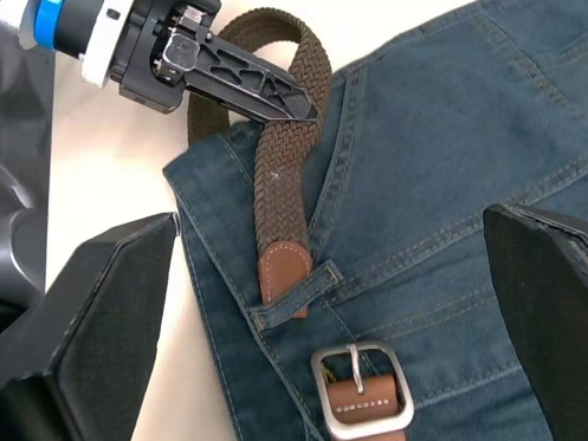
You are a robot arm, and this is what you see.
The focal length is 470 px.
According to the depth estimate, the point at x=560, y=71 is 28.2cm from the camera.
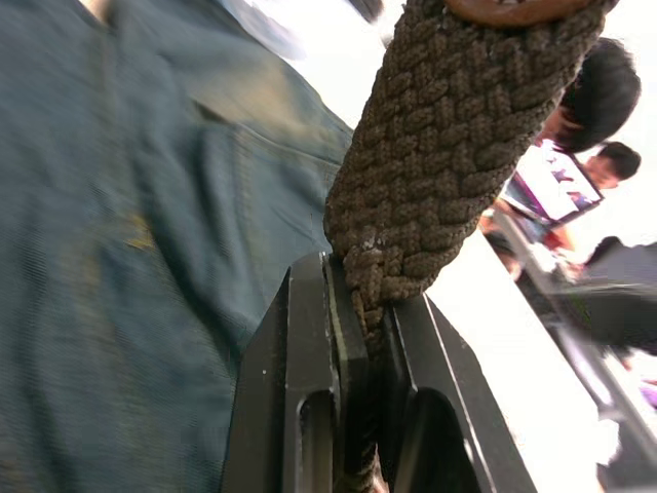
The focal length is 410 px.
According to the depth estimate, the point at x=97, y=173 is 17.6cm from the camera.
